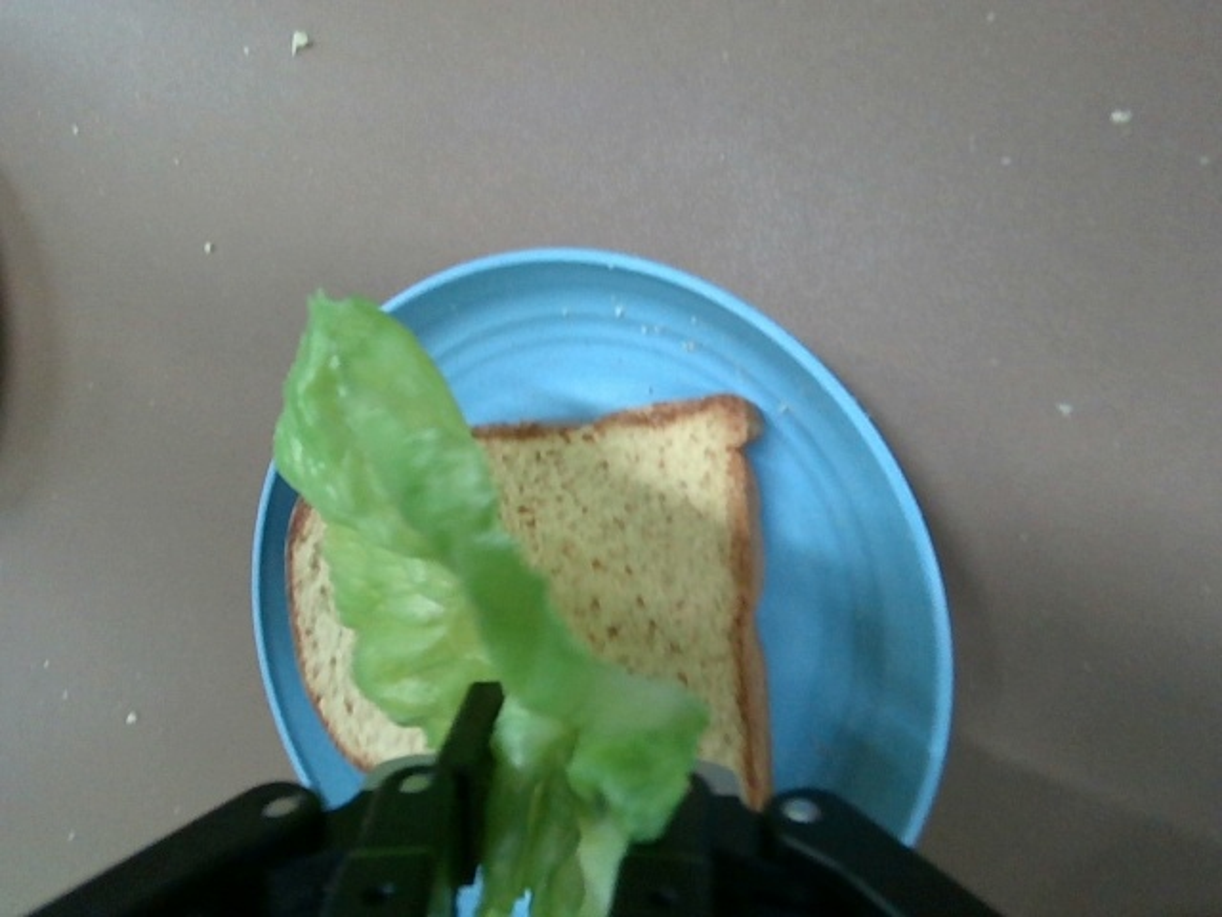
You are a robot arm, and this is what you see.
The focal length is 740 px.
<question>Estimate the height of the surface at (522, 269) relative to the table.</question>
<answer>Its height is 1.1 inches.</answer>
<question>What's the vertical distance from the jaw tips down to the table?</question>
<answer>The drop is 2.0 inches.</answer>
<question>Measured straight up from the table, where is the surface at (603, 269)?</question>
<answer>Its height is 1.0 inches.</answer>
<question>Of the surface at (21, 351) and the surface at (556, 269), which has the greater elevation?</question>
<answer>The surface at (556, 269) is higher.</answer>
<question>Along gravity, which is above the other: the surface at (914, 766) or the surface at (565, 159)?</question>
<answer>The surface at (914, 766) is higher.</answer>
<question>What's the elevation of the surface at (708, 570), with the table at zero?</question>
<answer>It's 1.0 inches up.</answer>
